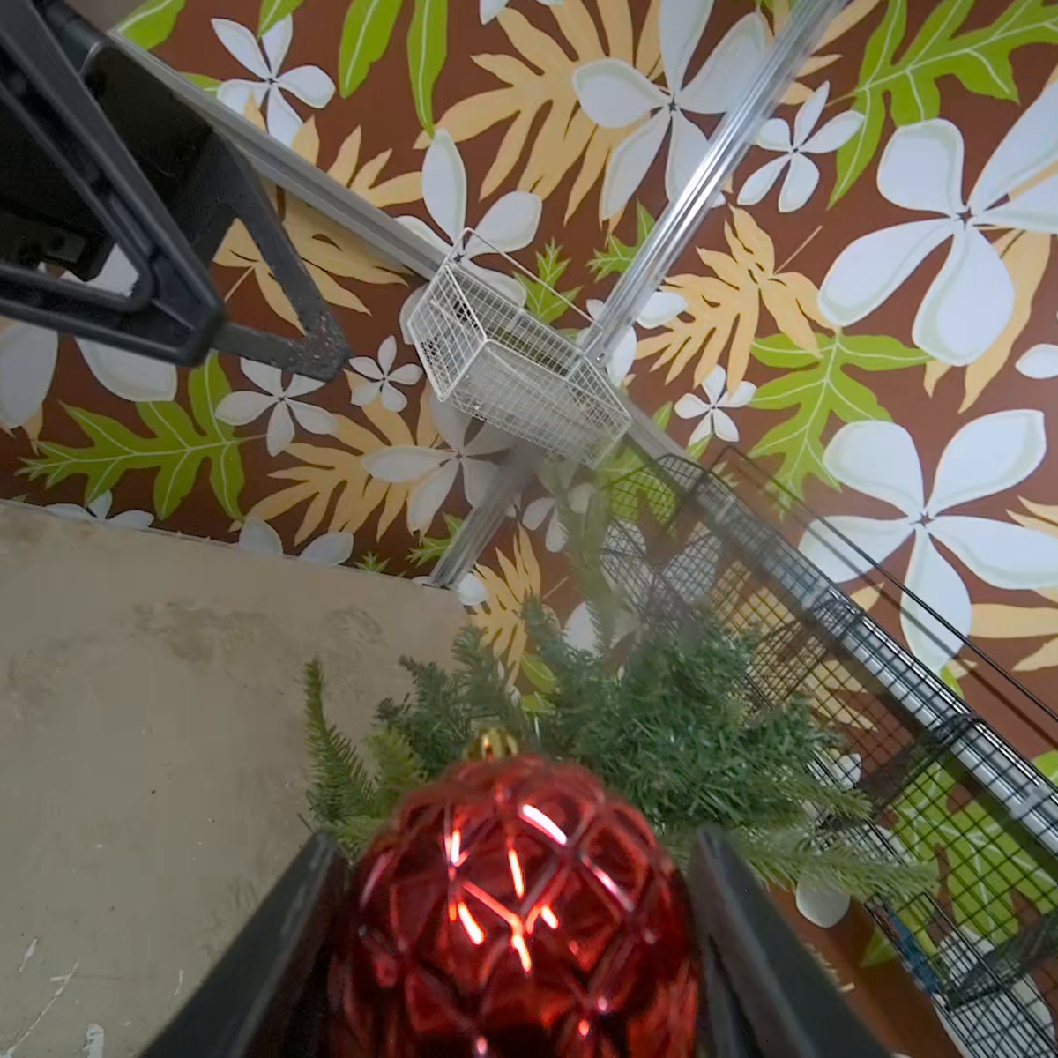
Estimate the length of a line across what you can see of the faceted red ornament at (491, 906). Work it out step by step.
Real span: about 4.5 cm
Opposite edges: (346, 906), (687, 906)
Span in the image = 687 - 346 = 341 px
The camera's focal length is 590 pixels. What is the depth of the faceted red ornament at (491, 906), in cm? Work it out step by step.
Depth = focal length * real span / span in the image = 590 * 4.5 / 341 = 7.8 cm
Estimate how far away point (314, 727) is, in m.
0.30
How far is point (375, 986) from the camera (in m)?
0.07
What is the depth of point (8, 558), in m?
0.55
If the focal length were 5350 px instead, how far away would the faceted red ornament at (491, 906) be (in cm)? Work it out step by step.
Depth = focal length * real span / span in the image = 5350 * 4.5 / 341 = 70.6 cm
